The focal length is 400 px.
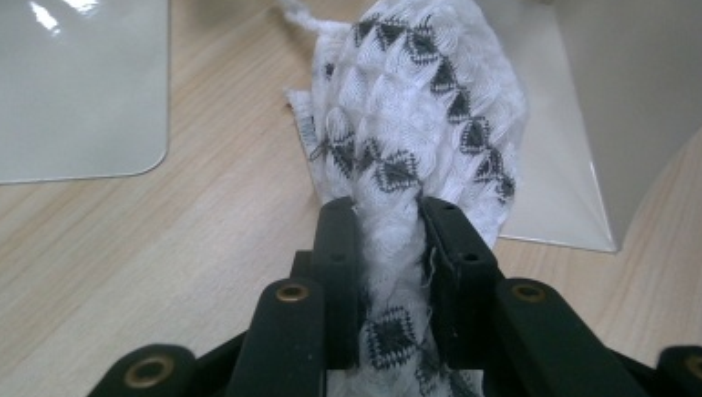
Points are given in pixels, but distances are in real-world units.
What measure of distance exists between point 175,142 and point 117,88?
0.030 m

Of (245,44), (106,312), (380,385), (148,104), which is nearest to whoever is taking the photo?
(380,385)

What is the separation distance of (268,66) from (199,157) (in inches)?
1.88

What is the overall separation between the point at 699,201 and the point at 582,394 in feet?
0.547

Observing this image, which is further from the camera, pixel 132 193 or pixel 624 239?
pixel 624 239

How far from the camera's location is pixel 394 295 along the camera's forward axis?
0.086 metres

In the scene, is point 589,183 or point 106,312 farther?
point 589,183

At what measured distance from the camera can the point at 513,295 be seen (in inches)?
2.66

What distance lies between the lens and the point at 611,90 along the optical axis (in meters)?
0.159

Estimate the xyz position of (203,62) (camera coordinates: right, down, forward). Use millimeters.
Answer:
(-55, -50, 147)

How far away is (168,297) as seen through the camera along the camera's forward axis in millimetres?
108

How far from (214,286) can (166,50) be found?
92mm

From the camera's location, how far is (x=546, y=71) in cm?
18.2

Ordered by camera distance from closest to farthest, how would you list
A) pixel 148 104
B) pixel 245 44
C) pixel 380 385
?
1. pixel 380 385
2. pixel 148 104
3. pixel 245 44

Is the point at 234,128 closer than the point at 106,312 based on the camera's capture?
No

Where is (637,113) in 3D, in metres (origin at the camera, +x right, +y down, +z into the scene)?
(0.106, -0.031, 0.146)

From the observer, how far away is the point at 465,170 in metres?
0.112

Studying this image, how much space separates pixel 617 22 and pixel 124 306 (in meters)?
0.203

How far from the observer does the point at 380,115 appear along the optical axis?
0.100 meters

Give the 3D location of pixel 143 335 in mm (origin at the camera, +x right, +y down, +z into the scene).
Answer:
(-55, 36, 102)

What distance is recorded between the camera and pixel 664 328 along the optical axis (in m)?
0.134

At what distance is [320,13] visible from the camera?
17.2cm

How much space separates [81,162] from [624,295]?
0.185 meters
